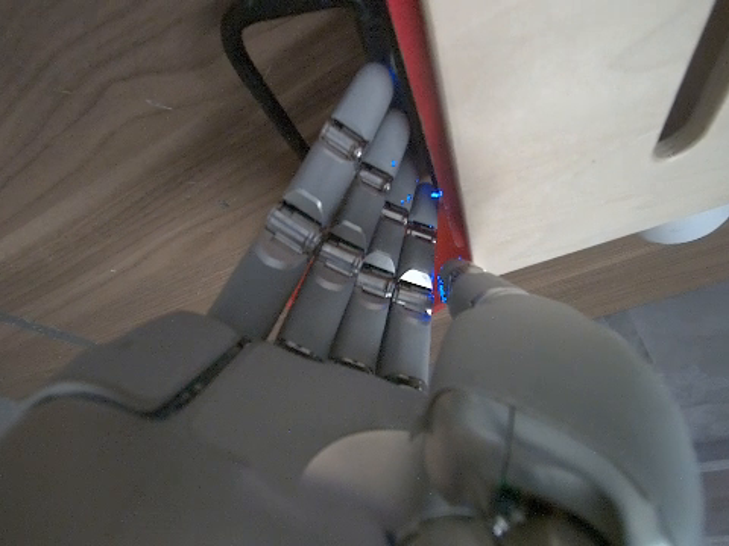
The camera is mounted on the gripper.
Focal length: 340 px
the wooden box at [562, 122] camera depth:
11.0 centimeters
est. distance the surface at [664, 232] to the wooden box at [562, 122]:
20.0 centimeters
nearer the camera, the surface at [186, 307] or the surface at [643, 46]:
the surface at [643, 46]
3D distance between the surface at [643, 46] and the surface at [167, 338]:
14.0 centimeters
